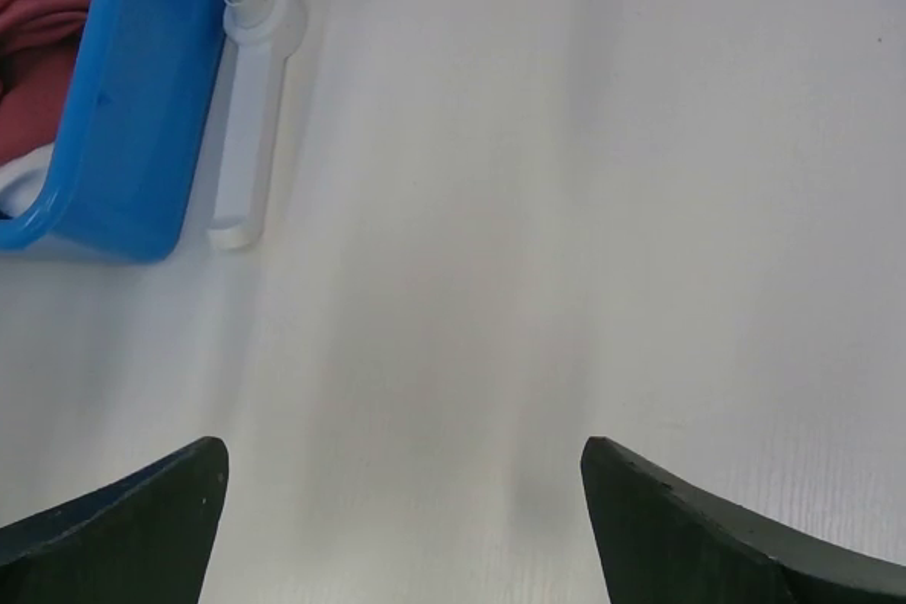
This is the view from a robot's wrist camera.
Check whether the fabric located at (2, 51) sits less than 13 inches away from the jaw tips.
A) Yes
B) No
B)
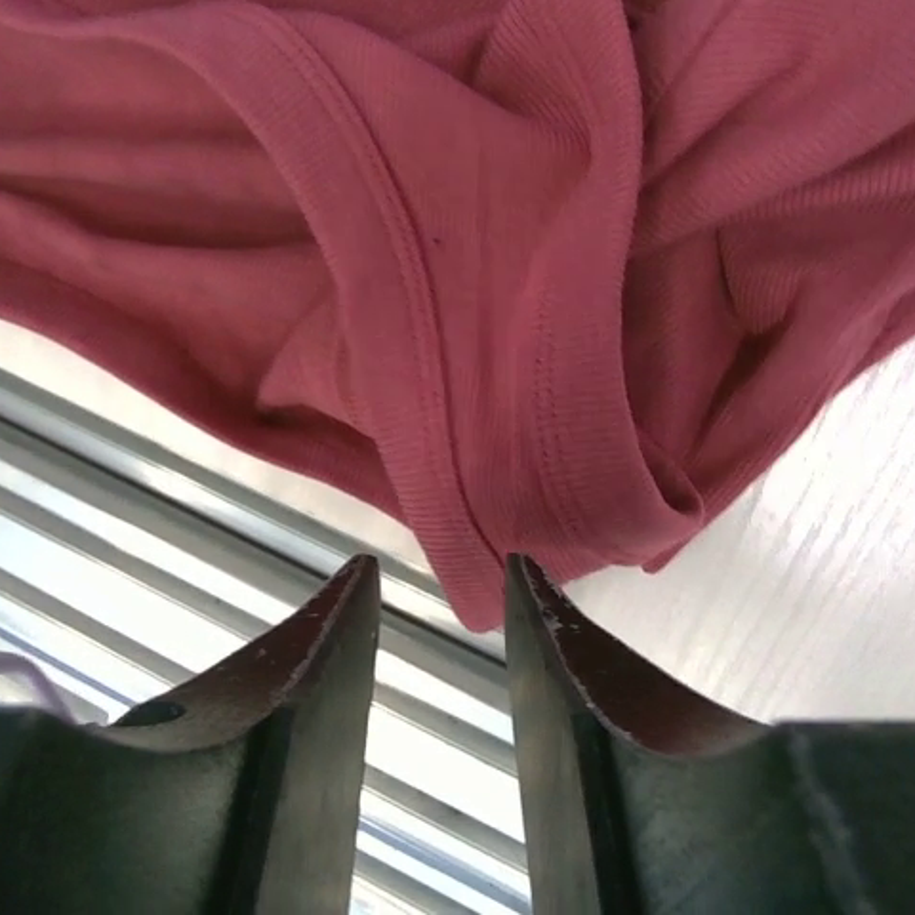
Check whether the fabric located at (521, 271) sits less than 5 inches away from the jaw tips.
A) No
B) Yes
B)
